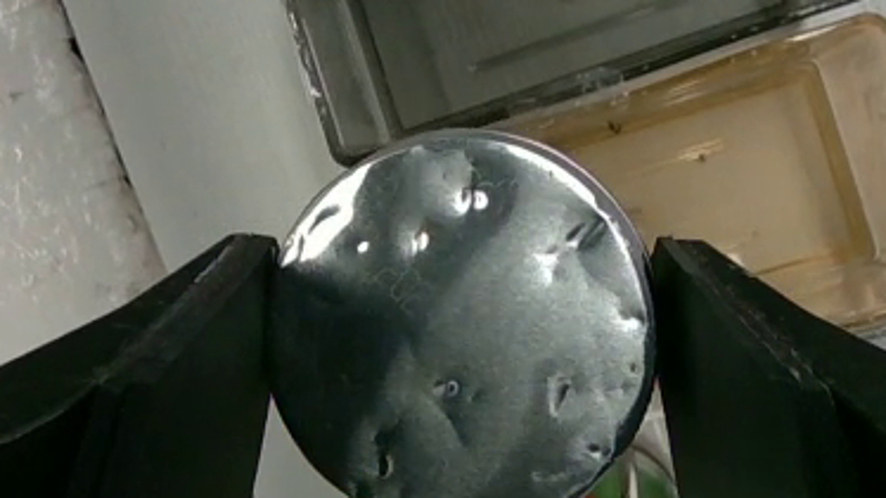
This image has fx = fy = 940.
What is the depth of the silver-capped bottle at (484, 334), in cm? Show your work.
True size ≈ 5.3 cm
Edges: (268, 334), (655, 334)
Size in pixels = 655 − 268 = 387 px
Depth = focal length × true size ÷ size in pixels = 940 × 5.3 ÷ 387 = 12.9 cm
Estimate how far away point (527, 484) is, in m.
0.121
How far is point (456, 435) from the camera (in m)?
0.123
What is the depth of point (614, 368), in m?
0.122
